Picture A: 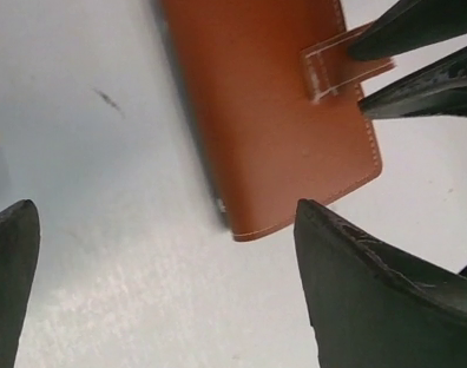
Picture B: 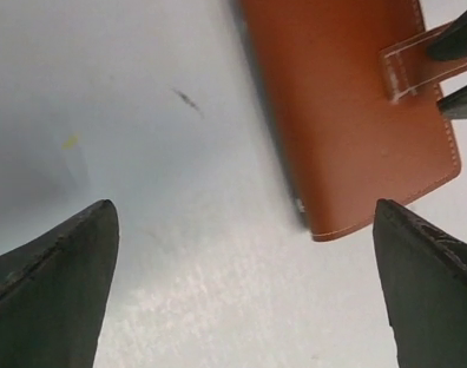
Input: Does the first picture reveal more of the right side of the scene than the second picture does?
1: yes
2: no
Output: 1
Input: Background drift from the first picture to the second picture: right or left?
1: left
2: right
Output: 2
